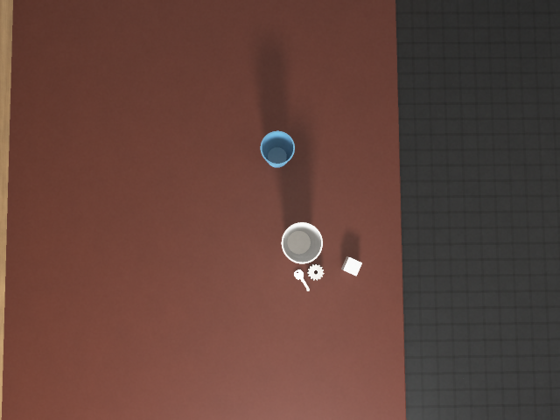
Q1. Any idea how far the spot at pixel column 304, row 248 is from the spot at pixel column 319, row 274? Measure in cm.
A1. 7 cm

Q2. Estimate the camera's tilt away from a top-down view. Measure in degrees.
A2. 4 deg

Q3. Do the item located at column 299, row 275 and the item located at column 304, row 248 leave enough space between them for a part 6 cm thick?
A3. no

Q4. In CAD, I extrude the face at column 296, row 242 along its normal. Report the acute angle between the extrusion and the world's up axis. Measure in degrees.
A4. 0 deg

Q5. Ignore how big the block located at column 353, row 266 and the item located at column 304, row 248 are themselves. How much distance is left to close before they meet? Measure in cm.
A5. 8 cm

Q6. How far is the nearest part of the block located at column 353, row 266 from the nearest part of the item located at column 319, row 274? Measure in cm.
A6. 4 cm

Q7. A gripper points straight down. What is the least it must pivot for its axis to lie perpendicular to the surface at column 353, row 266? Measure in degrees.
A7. 0 deg

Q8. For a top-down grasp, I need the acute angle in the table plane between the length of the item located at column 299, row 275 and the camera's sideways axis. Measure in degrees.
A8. 59 deg

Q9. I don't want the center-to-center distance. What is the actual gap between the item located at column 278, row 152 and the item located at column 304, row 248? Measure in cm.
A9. 12 cm

